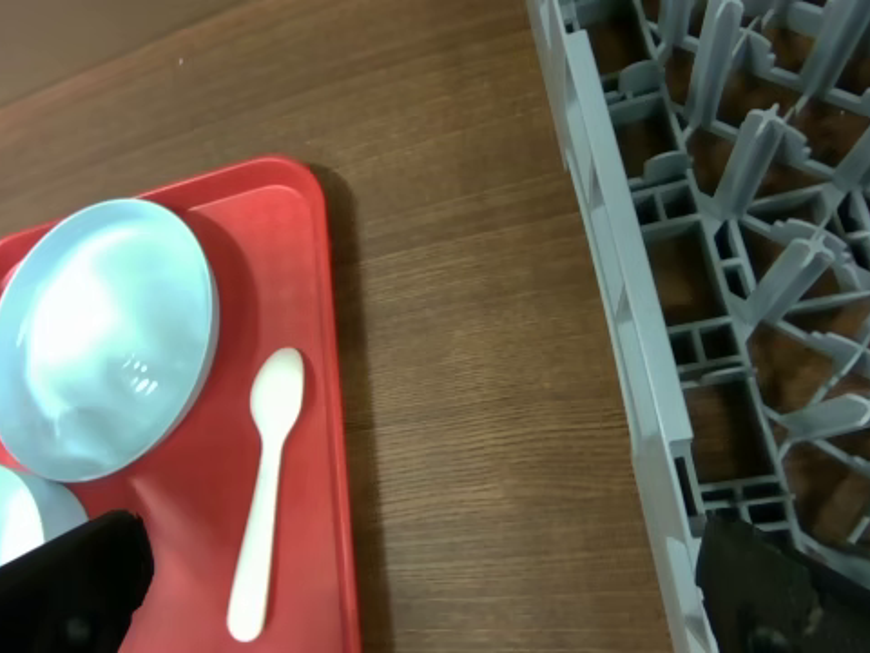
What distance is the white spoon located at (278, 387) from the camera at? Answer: Around 33.4 cm.
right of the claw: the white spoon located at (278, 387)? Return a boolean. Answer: False
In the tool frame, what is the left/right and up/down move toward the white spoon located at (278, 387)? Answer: 8.1 cm left, 10.0 cm down.
